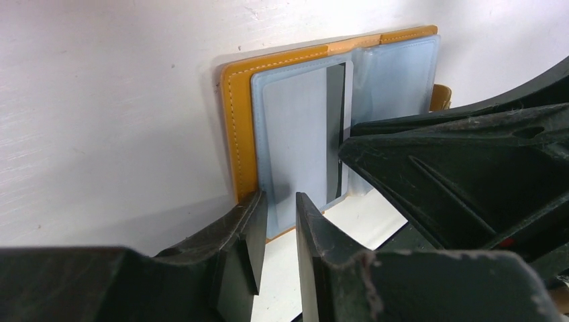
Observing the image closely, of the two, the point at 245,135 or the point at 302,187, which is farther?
the point at 302,187

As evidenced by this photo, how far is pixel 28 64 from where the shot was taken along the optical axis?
0.271ft

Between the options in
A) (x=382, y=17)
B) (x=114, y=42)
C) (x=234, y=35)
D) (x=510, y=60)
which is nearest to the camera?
(x=114, y=42)

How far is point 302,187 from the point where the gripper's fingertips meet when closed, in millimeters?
21

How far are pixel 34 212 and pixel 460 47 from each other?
0.285m

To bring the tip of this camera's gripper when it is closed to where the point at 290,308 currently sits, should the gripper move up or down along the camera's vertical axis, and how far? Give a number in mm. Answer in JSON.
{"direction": "down", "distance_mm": 93}

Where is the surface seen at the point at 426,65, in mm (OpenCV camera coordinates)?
(89, -64, 187)

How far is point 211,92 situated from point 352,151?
7.9 centimetres

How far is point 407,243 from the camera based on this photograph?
312 mm

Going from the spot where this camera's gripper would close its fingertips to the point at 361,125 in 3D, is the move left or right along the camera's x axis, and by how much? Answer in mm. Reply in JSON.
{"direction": "right", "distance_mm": 47}

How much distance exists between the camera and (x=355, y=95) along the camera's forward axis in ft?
0.530

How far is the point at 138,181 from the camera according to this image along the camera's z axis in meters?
0.114

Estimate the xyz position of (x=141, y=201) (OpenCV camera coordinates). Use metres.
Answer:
(-0.060, 0.015, 0.118)

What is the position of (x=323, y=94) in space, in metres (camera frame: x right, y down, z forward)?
(0.018, -0.036, 0.148)

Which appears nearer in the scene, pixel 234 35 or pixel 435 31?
pixel 234 35

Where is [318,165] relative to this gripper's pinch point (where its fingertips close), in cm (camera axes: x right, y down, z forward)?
(2.2, -1.6, 1.6)

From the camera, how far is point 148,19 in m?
0.097

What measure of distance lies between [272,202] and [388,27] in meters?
0.124

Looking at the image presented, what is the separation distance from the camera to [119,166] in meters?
0.108

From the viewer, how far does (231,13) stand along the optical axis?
0.113 metres

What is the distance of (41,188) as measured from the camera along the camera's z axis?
0.312ft

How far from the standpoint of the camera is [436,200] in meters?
0.140

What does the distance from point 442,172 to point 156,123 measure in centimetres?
12.7

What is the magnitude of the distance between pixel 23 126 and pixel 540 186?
0.186 meters

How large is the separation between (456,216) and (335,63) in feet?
0.310

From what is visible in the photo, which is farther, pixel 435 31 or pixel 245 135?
pixel 435 31

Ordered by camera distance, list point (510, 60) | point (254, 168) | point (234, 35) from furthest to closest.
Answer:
point (510, 60) > point (254, 168) > point (234, 35)
